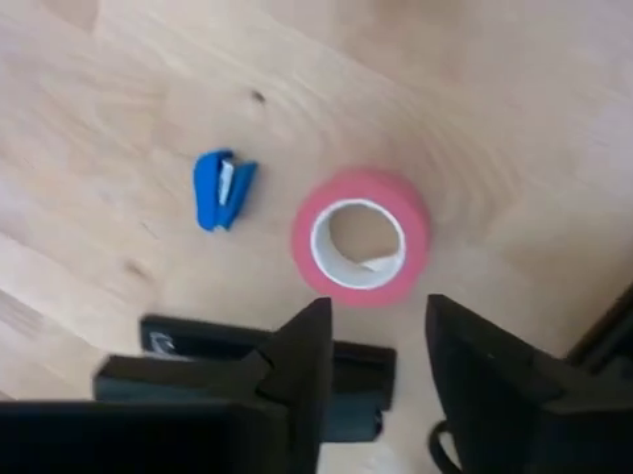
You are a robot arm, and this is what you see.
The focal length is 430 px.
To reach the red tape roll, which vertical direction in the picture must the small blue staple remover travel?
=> down
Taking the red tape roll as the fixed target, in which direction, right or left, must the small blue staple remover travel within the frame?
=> right
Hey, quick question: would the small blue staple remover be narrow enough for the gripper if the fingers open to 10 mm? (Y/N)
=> N
